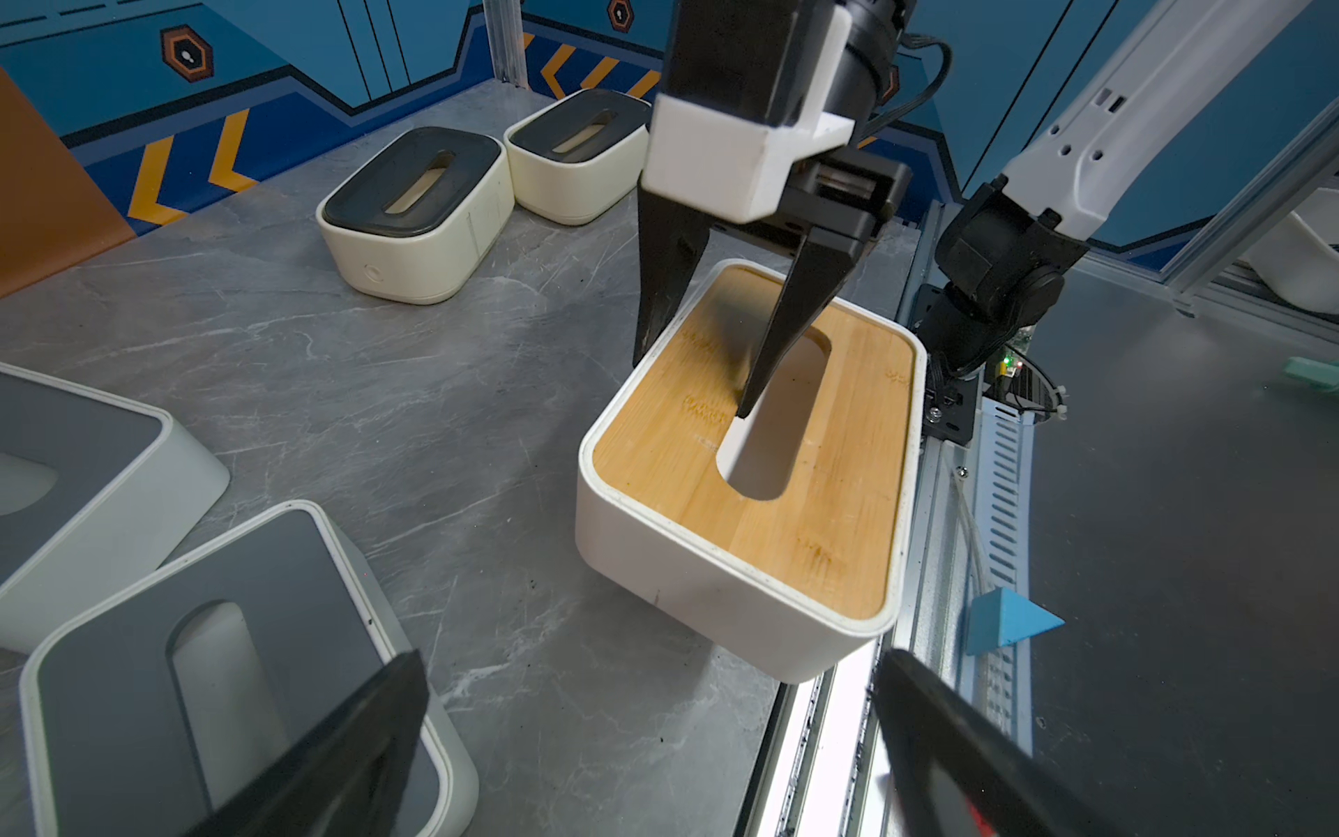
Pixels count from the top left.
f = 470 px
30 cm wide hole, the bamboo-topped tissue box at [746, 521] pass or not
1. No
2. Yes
2
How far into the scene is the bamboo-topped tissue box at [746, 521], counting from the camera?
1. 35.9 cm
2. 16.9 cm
2
